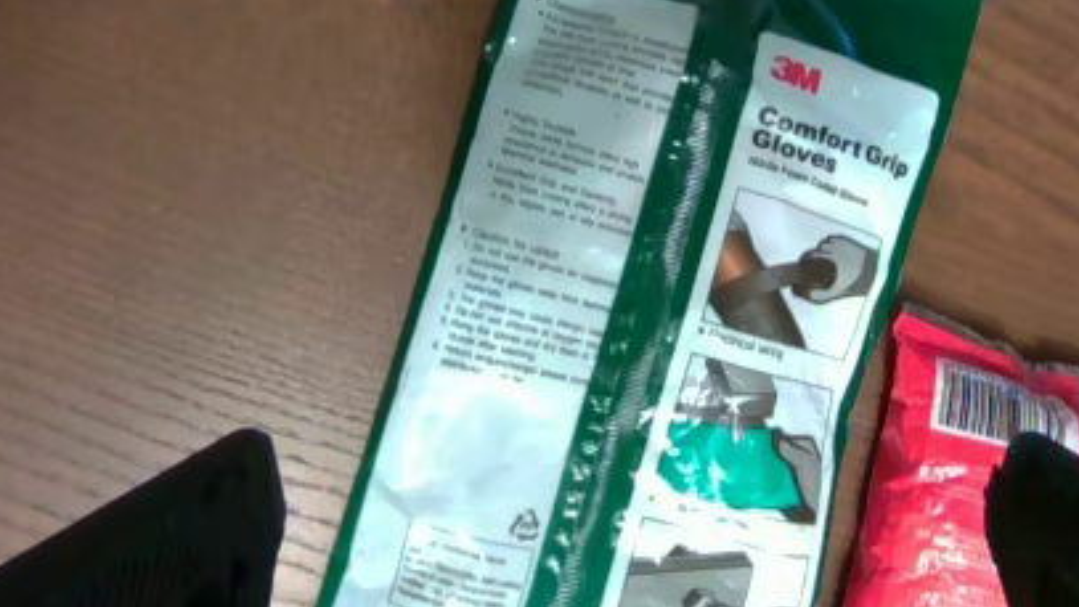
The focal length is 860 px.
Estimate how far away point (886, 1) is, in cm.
25.9
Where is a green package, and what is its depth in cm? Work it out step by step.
Position in the image: (725, 51)
Edges: (439, 222), (869, 349)
Size in pixels = sqrt((869 - 439)^2 + (349 - 222)^2) = 448 px
Real size ≈ 12.9 cm
Distance from the camera = focal length * real size / size in pixels = 860 * 12.9 / 448 = 24.8 cm
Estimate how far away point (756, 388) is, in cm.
24.1
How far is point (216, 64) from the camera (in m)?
0.235
